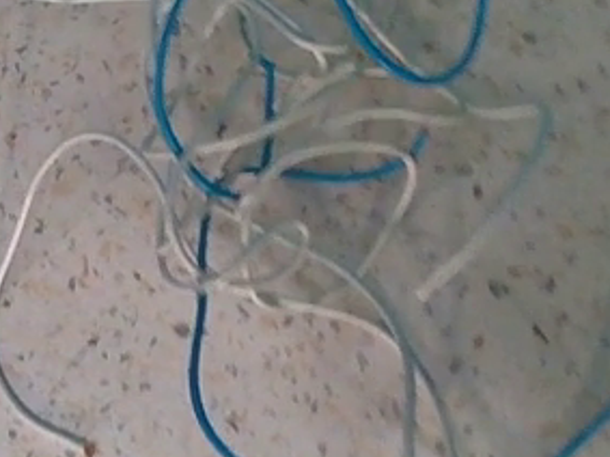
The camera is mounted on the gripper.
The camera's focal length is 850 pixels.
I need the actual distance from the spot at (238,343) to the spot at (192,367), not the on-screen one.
roughly 1.2 centimetres
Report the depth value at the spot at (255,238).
roughly 19.7 centimetres
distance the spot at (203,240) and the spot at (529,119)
roughly 7.6 centimetres
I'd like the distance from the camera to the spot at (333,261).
roughly 19.3 centimetres
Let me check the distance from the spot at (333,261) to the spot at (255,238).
roughly 1.9 centimetres
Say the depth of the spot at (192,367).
roughly 19.6 centimetres
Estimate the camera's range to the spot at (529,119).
roughly 18.9 centimetres
